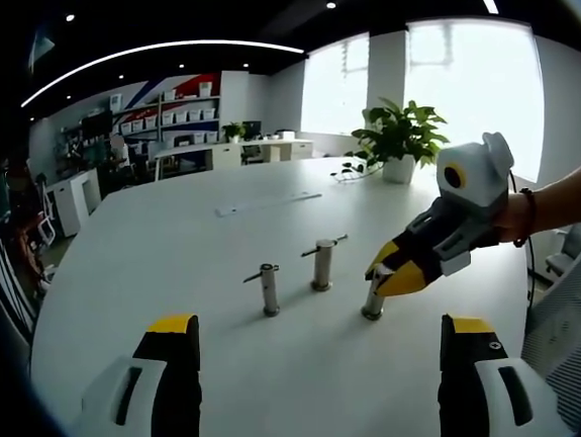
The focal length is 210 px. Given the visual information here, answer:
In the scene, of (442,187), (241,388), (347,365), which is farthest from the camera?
(442,187)

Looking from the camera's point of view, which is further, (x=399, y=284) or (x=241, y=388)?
(x=399, y=284)

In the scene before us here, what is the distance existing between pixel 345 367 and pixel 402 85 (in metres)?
2.97

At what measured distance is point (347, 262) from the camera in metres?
0.31

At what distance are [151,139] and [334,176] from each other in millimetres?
5044

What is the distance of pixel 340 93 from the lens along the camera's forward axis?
322.3 cm

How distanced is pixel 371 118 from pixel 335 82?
321.2cm

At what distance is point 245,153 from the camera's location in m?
4.40

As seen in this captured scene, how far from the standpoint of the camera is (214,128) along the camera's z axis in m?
4.78

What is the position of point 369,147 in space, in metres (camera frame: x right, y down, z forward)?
(0.314, -0.293, 0.794)

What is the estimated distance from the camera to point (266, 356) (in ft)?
0.56

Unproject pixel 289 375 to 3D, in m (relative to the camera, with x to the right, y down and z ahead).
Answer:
(-0.005, 0.136, 0.150)

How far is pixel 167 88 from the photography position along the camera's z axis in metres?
3.98

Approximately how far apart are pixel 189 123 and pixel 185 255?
17.248ft

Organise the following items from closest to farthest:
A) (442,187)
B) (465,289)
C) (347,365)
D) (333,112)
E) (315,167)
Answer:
(347,365)
(442,187)
(465,289)
(315,167)
(333,112)

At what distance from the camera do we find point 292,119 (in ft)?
15.07

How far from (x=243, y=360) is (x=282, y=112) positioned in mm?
5489

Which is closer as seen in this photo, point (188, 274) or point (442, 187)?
point (442, 187)

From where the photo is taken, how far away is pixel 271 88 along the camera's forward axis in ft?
16.91

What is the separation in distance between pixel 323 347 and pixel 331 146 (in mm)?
3821

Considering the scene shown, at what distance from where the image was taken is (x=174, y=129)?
14.011ft

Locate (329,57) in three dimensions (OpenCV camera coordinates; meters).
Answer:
(0.650, -3.112, 3.206)

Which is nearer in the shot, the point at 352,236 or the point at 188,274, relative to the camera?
the point at 188,274
